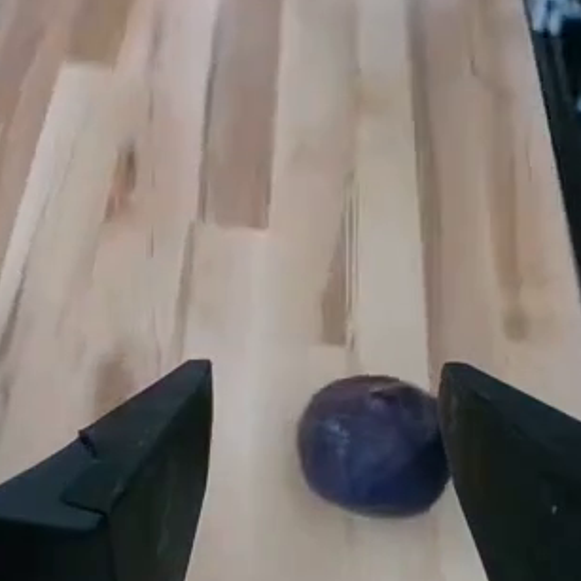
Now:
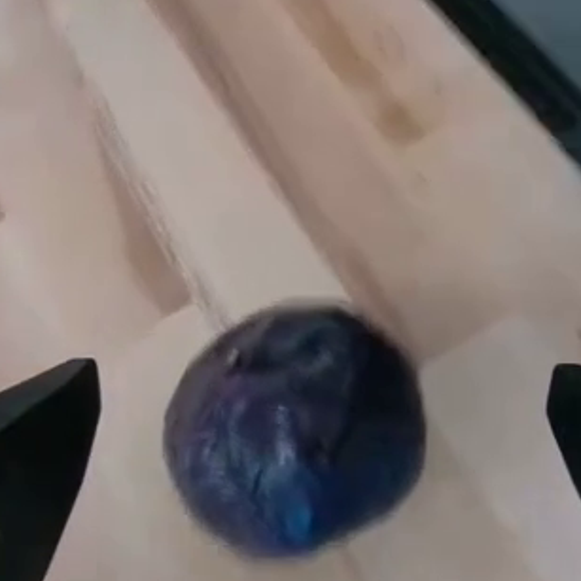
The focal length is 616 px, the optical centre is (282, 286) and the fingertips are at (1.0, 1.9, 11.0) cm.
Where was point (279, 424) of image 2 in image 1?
[375, 440]
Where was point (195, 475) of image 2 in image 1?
[313, 440]
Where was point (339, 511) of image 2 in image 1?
[379, 499]
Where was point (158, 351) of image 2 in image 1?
[310, 361]
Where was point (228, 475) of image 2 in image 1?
[336, 447]
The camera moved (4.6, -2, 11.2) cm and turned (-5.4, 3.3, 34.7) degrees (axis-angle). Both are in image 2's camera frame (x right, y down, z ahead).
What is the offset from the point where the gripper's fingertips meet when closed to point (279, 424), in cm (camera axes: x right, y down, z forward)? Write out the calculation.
Same point in image 1: (375, 440)
Lens distortion: small
Without the rotation = (375, 440) rotated by (5.4, -3.3, -34.7) degrees = (392, 314)
Disparity in x = 392 - 279 = 113 px
Pixels from centre = 392 - 282 = 110 px
Depth = (focal length × move right - pixels from centre × move ahead) / disparity = (616 × 4.6 - 110 × 11.2) / 113 = (2833.6 - 1232) / 113 = 1601.6 / 113 = 14.2 cm
Right of the camera = (x - centre x) × depth / focal length = (279 - 282) × 14.2 / 616 = -0.1 cm
Down from the camera = (y - centre y) × depth / focal length = (424 - 286) × 14.2 / 616 = 3.2 cm
Offset = (right, down, depth) - fingertips = (-0.1, 3.2, 14.2) - (1.0, 1.9, 11.0) = (-1.1, 1.3, 3.2) cm
Would closing now pinch that exact spot? no
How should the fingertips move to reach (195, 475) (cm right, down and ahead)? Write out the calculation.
Same point in image 1: (313, 440)
Lens distortion: small
Without the rotation = (313, 440) rotated by (5.4, -3.3, -34.7) degrees = (343, 349)
Disparity in x = 343 - 195 = 148 px
Pixels from centre = 343 - 282 = 61 px
Depth = (focal length × move right - pixels from centre × move ahead) / disparity = (616 × 4.6 - 61 × 11.2) / 148 = (2833.6 - 683.2) / 148 = 2150.4 / 148 = 14.5 cm
Right of the camera = (x - centre x) × depth / focal length = (195 - 282) × 14.5 / 616 = -2.0 cm
Down from the camera = (y - centre y) × depth / focal length = (475 - 286) × 14.5 / 616 = 4.4 cm
Offset = (right, down, depth) - fingertips = (-2.0, 4.4, 14.5) - (1.0, 1.9, 11.0) = (-3.0, 2.5, 3.5) cm
Would closing now pinch that exact spot? no
